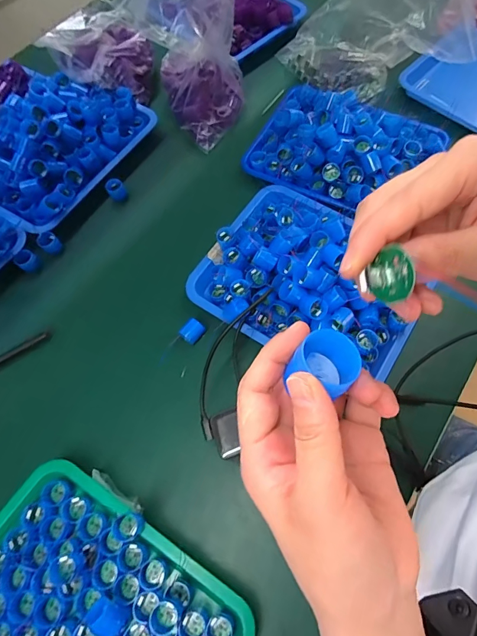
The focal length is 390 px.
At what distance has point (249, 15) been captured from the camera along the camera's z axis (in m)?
0.81

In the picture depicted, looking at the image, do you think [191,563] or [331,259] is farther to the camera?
[331,259]

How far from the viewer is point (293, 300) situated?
53.8 cm

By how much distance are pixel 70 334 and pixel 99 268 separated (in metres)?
0.13

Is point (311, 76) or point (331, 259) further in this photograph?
point (311, 76)

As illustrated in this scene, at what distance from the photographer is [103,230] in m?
0.72

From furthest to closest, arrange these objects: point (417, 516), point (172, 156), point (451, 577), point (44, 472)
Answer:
1. point (172, 156)
2. point (44, 472)
3. point (417, 516)
4. point (451, 577)

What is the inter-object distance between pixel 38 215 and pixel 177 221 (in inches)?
8.94

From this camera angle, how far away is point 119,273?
0.74 m

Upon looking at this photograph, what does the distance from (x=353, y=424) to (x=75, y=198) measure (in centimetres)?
64.2

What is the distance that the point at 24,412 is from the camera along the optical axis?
66.3 centimetres

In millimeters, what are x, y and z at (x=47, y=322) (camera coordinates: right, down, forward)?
(-310, 5, 687)

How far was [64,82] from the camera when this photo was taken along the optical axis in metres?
0.75

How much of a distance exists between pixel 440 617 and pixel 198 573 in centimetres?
32.3

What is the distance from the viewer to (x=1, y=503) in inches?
24.29

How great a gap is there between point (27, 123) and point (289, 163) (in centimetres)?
44.1

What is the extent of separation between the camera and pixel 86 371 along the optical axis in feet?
2.33

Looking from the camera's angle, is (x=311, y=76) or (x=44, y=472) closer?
(x=44, y=472)

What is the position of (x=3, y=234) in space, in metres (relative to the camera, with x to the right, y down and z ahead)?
(-0.369, -0.136, 0.663)

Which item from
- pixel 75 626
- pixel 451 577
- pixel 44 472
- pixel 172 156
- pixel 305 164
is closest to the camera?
pixel 451 577

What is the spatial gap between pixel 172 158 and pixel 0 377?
1.529ft

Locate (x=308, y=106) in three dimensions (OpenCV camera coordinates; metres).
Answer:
(0.131, -0.388, 0.690)

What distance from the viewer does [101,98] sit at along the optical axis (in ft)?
2.46
